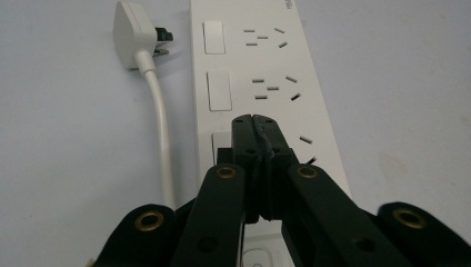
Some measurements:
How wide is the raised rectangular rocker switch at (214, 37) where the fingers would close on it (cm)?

1.3 cm

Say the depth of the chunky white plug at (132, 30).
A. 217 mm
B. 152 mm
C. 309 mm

B

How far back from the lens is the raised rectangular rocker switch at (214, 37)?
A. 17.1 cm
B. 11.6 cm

A

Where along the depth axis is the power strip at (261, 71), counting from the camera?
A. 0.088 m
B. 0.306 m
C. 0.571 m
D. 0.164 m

D

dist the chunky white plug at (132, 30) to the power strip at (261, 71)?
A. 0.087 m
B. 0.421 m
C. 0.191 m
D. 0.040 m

A

